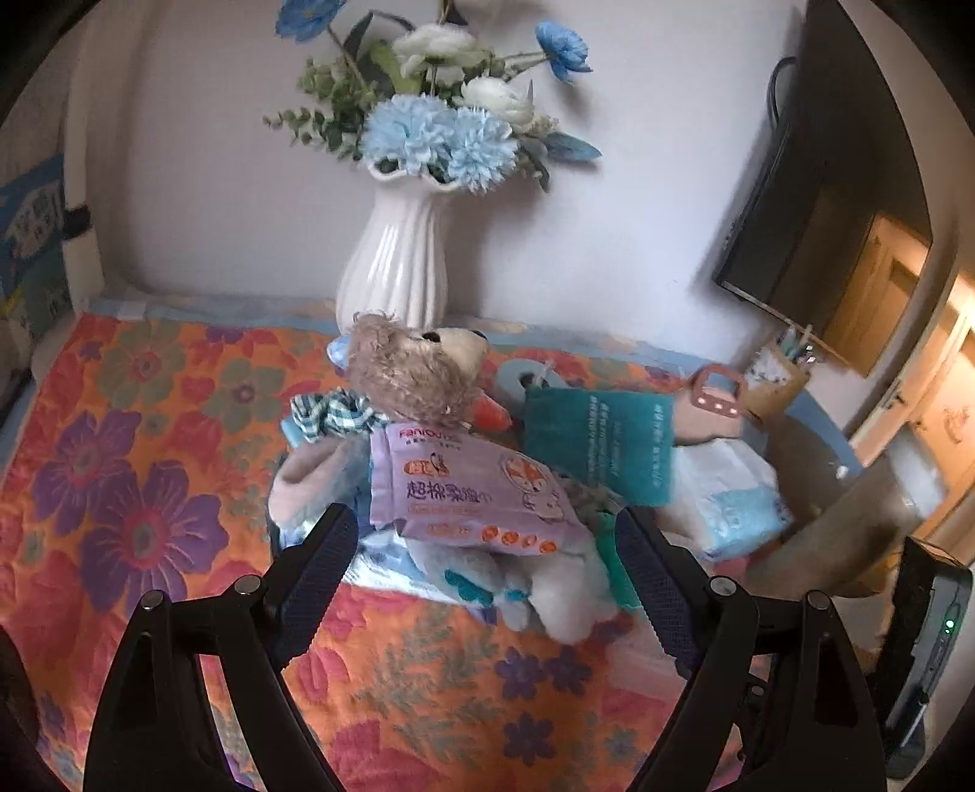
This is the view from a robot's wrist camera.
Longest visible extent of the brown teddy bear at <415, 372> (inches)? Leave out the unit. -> 1.8
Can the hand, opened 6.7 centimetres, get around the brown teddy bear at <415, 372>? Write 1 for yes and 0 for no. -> 1
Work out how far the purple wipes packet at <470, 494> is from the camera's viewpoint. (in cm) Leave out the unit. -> 11.9
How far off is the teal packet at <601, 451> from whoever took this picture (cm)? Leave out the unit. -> 29.5
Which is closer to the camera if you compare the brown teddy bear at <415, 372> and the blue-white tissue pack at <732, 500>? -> brown teddy bear
